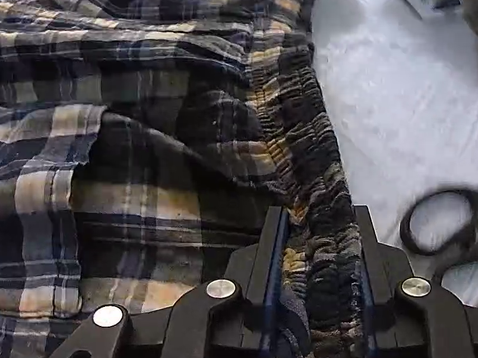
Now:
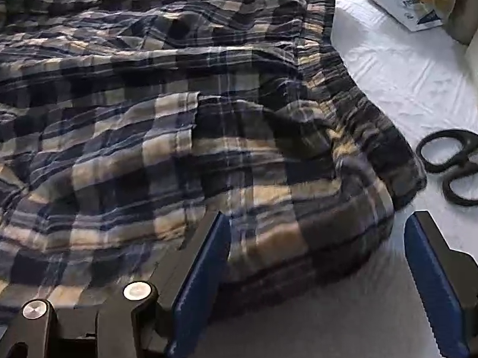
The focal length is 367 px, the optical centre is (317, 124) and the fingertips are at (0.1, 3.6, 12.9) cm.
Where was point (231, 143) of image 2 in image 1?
[134, 200]
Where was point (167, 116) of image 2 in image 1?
[63, 137]
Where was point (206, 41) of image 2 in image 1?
[151, 12]
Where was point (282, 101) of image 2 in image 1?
[212, 135]
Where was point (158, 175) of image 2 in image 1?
[33, 228]
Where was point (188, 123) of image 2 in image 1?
[79, 157]
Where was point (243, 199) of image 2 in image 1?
[130, 296]
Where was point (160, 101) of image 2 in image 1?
[59, 112]
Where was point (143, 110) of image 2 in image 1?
[40, 122]
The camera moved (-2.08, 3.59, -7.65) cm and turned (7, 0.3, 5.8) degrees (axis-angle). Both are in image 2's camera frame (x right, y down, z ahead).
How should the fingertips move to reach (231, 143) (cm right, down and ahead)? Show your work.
Match in image 1: (134, 200)
Lens distortion: large, but it has little effect on this depth
Corrected for the turn = (134, 200) rotated by (-7, -0.3, -5.8) degrees = (136, 268)
Shift in y = 268 − 143 = 125 px
Pixels from centre = 268 − 124 = 144 px
Depth = (focal length × move down − pixels from centre × move ahead) / shift = (367 × 3.59 − 144 × (-7.65)) / 125 = (1317.53 − (-1101.6)) / 125 = 2419.13 / 125 = 19.4 cm
Right of the camera ≈ -4.7 cm
Down from the camera ≈ 1.1 cm
Offset = (right, down, depth) − fingertips = (-4.7, 1.1, 19.4) − (0.1, 3.6, 12.9) = (-4.8, -2.5, 6.5) cm
Is that point where the fingertips would close? no
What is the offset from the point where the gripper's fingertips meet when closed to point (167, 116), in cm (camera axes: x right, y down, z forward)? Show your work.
Match in image 1: (63, 137)
Lens distortion: too large to triangulate
Depth ≈ 19.9 cm
Right of the camera ≈ -8.6 cm
Down from the camera ≈ -0.4 cm
Offset = (right, down, depth) − fingertips = (-8.6, -0.4, 19.9) − (0.1, 3.6, 12.9) = (-8.7, -4.0, 7.0) cm
Is that point where the fingertips would close? no
